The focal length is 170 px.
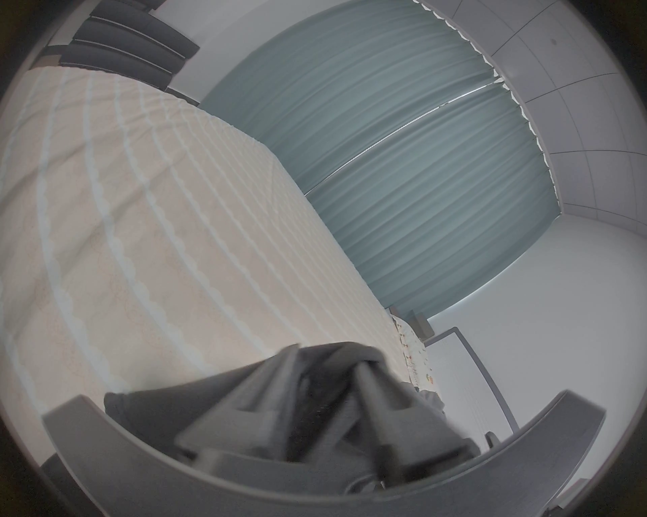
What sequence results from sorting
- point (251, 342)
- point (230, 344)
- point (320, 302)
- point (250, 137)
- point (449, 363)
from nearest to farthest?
point (230, 344) → point (251, 342) → point (320, 302) → point (250, 137) → point (449, 363)

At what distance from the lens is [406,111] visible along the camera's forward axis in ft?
3.594

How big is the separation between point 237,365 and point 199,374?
0.049 m

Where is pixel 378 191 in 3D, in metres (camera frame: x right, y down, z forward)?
(0.452, -0.553, 1.343)

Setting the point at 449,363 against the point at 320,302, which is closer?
the point at 320,302

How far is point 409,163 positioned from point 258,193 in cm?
129.3

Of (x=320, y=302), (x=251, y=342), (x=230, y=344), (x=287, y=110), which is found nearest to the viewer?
(x=230, y=344)

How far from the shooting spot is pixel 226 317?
203 mm

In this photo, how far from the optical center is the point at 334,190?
55.05 inches

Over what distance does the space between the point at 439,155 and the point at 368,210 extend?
2.619ft

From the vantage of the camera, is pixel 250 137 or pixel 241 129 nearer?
pixel 250 137

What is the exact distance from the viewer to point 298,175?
4.599 ft

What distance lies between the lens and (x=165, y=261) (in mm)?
165

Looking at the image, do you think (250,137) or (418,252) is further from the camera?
(418,252)

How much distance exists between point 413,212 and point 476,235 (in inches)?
27.28

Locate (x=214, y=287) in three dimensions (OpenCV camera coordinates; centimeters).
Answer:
(-14.7, 3.9, 21.1)

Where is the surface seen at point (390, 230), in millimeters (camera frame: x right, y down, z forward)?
(572, -241, 1421)

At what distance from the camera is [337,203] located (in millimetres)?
1425

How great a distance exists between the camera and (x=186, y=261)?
7.53 inches

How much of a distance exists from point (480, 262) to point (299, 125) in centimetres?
210.3

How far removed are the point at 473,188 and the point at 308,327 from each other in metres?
1.770

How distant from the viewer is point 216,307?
19.8cm

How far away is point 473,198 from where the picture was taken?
1.206 metres
